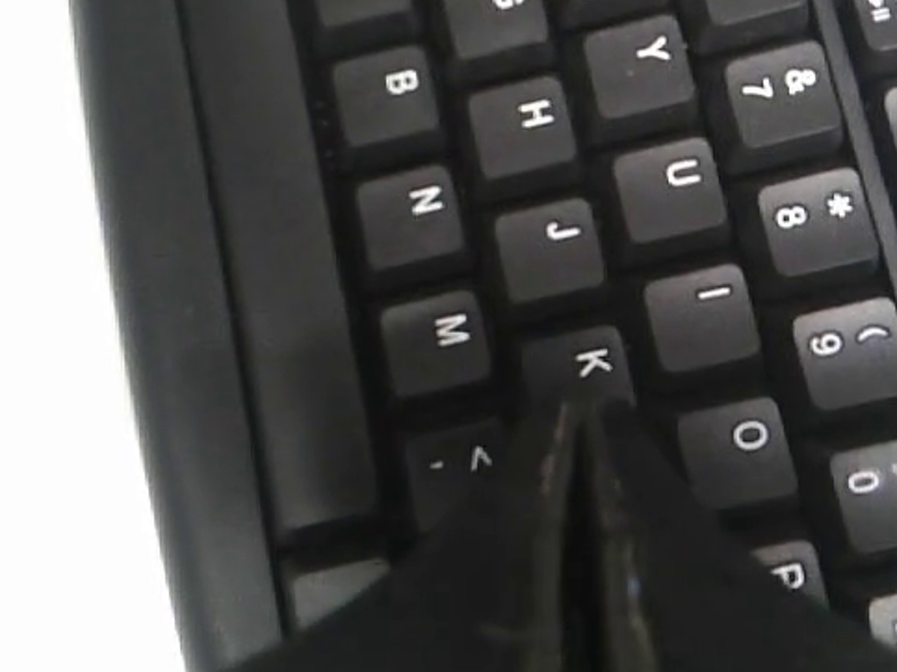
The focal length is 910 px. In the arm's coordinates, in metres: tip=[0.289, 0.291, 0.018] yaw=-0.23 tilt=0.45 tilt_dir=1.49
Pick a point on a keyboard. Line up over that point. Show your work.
Keyboard: at (476, 136)
Spot straight below the gripper: (580, 504)
Gap right in the picture ≈ -0.016 m
Gap up in the picture ≈ 0.053 m
Picture right, in the arm's axes = (cos(yaw), sin(yaw)) = (cos(-0.23), sin(-0.23)) = (0.974, -0.228)
Picture up, in the arm's axes = (-sin(yaw), cos(yaw)) = (0.228, 0.974)
Move = gap right * picture right + gap up * picture up = -0.016 * (0.974, -0.228) + 0.053 * (0.228, 0.974) = (-0.004, 0.055) m
New position = tip + move = (0.289, 0.291) + (-0.004, 0.055) = (0.285, 0.346) m
Length of the move = sqrt((-0.004)^2 + 0.055^2) = 0.055 m
Lined up already (within 0.02 m)? 0.055 >= 0.02, so no
